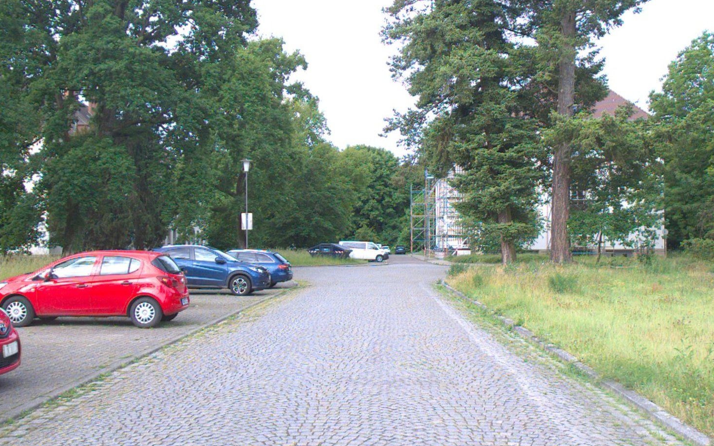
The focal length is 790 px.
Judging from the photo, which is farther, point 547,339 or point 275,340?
point 275,340

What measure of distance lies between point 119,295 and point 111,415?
28.1 ft

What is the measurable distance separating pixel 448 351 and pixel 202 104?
36.3 meters

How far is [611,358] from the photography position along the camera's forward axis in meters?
9.81

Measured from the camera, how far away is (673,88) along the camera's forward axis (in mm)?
61022

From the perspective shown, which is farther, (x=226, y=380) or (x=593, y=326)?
(x=593, y=326)

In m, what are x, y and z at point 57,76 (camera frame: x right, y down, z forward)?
(-16.52, -7.74, 44.82)

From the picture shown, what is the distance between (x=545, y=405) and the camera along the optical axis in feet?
25.1

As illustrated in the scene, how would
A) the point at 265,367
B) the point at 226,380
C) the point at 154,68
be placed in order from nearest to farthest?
1. the point at 226,380
2. the point at 265,367
3. the point at 154,68

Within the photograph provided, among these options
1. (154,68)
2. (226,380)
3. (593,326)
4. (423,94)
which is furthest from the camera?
(154,68)

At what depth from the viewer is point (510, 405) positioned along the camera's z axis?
7690 millimetres

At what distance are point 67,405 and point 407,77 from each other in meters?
36.5

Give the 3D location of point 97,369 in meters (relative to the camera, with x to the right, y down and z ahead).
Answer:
(-3.50, 1.89, 10.84)

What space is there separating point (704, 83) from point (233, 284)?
146 ft

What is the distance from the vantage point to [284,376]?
9.56 metres

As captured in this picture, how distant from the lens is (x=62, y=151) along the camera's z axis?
46.6m

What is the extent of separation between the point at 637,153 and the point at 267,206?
2027 inches

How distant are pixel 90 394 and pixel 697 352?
24.5 ft

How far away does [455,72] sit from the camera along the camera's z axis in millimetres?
35023

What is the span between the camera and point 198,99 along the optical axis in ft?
152

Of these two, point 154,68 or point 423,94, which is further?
point 154,68

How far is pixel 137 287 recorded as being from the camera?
15948 millimetres

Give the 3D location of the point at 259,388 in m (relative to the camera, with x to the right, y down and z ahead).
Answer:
(-1.06, 1.72, 8.64)
